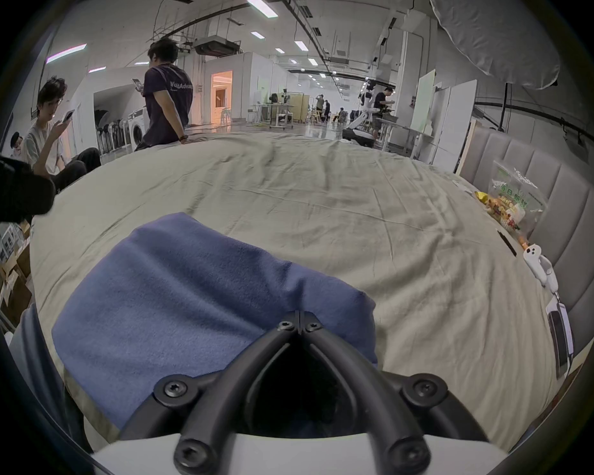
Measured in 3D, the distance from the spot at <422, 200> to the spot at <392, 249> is 24.4 centimetres.
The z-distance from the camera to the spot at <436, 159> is 235.1 centimetres.
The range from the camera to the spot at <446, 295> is 15.6 centimetres.
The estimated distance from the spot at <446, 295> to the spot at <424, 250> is 7.6 centimetres.
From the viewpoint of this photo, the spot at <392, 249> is 21.2 centimetres away.
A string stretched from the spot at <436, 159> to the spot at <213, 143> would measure 340.2 centimetres.
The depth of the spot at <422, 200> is 35.4 centimetres.
